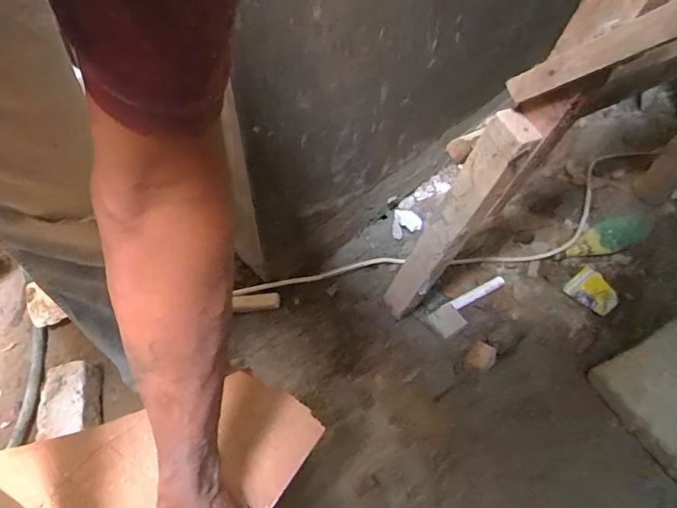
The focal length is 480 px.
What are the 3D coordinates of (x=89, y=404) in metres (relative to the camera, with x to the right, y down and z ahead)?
(-0.437, 0.265, 0.811)

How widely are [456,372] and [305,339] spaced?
0.977 ft

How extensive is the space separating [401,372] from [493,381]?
173 mm

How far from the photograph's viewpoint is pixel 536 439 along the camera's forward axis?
87.1cm

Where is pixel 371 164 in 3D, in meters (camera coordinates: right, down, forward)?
(0.068, -0.184, 0.984)

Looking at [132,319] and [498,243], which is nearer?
[132,319]

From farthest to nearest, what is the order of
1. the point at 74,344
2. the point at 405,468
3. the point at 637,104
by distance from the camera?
the point at 637,104, the point at 74,344, the point at 405,468

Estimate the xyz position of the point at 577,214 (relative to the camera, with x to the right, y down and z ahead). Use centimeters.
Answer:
(59.0, -9.9, 121.0)

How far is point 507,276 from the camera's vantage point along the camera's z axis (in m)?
1.066

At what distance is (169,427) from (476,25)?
0.877 m

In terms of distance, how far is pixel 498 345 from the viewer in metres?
0.947

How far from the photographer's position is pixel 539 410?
898mm

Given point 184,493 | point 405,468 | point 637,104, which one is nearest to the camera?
point 184,493

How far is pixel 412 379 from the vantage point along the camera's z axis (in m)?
0.915

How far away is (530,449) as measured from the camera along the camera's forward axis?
2.831 ft

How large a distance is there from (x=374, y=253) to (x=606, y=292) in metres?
0.495

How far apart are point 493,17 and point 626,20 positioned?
16.09 inches

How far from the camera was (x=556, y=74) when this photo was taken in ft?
1.727

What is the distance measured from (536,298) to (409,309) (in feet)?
0.957

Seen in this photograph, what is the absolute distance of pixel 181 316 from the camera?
0.275 meters

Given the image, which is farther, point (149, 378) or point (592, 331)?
point (592, 331)

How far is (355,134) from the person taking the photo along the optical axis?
85.7cm

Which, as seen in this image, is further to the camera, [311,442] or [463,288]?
[463,288]
